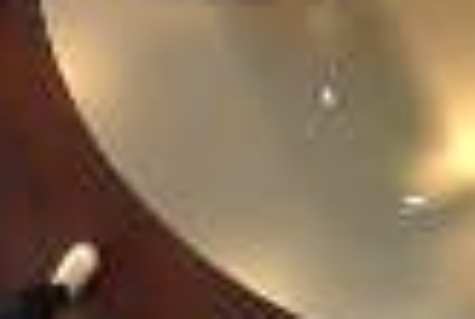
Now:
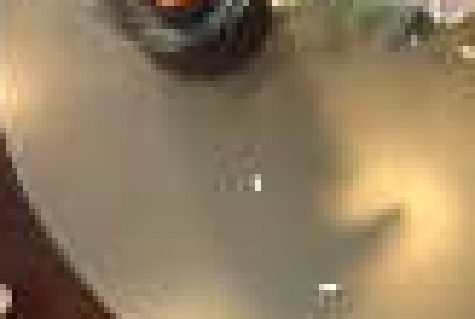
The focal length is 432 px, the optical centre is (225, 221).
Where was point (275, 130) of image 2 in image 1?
[342, 42]
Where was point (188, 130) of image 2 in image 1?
[252, 53]
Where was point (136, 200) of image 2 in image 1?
[207, 130]
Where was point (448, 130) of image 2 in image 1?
out of view
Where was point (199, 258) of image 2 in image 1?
[277, 182]
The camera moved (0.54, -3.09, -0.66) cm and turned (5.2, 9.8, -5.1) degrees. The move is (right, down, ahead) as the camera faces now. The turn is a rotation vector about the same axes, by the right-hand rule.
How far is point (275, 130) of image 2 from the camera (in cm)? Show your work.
Match in image 1: (342, 42)
Lens distortion: too large to triangulate
Estimated depth: about 36.0 cm
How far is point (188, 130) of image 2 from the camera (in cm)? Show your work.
Match in image 1: (252, 53)
Lens distortion: too large to triangulate
Estimated depth: about 37.3 cm
